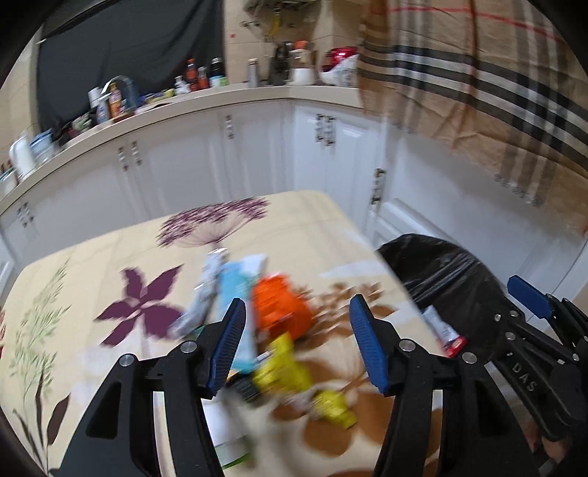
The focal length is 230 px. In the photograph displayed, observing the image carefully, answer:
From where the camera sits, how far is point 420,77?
12.22 inches

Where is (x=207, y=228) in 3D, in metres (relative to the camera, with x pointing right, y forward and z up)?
(-0.124, 0.295, 0.025)

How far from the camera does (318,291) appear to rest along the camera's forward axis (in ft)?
0.697

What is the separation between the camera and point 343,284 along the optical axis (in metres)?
0.218

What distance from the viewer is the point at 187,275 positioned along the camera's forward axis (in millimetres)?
231

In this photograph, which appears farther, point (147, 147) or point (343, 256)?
point (147, 147)

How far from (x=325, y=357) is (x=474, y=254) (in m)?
0.446

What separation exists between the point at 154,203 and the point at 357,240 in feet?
3.359

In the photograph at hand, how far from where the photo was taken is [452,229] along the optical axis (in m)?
0.437

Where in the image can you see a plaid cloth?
[477, 92]

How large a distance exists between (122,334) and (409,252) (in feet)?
1.520

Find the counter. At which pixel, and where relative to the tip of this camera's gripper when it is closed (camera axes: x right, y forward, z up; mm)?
[160,108], offset (-554, 531, 597)

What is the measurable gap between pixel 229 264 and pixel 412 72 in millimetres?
506

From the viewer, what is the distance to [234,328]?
9.7 centimetres

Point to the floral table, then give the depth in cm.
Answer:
[110,264], 24.1 cm

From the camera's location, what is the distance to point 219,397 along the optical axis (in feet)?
0.404

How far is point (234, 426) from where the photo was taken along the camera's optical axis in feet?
0.359

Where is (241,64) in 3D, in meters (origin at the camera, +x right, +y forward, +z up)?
(-0.366, 1.080, 1.185)

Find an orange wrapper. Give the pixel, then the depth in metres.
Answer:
(279, 308), 0.159 metres

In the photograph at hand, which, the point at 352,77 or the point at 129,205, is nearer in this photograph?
the point at 352,77

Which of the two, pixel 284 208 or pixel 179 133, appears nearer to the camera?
pixel 284 208
